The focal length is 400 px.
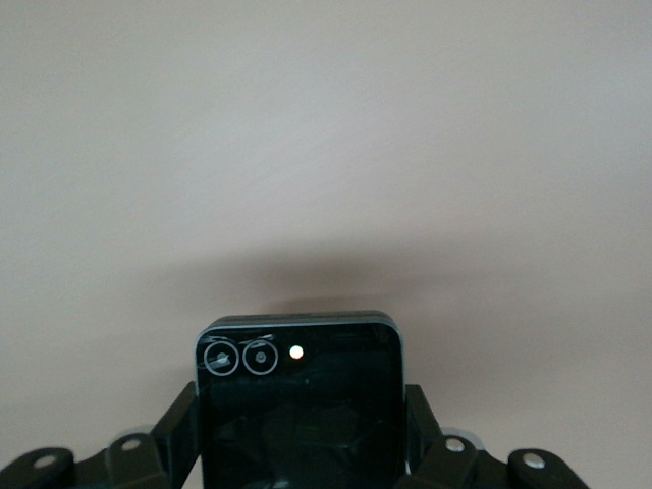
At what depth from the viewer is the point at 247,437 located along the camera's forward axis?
139 millimetres

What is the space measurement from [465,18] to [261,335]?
19.1cm

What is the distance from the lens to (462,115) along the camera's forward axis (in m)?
0.213

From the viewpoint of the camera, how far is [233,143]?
0.680ft

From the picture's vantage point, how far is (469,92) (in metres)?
0.211

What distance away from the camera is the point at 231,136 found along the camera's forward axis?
0.207 m

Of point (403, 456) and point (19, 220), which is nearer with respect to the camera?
point (403, 456)

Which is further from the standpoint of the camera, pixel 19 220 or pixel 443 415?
pixel 443 415

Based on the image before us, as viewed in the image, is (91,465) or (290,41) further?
(290,41)

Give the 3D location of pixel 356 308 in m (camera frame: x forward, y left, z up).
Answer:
(0.223, -0.015, -0.033)

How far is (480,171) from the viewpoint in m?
0.217

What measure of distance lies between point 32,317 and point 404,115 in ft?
0.751

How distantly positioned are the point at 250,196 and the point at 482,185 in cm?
12.8

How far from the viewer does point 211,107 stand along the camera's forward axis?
0.204 meters

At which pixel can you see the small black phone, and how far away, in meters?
(299, 402), 0.139 meters

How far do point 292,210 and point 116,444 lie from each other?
0.135 metres

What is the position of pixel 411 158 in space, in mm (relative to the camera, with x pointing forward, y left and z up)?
(214, -44, 49)

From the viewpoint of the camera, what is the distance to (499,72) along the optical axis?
0.211 m
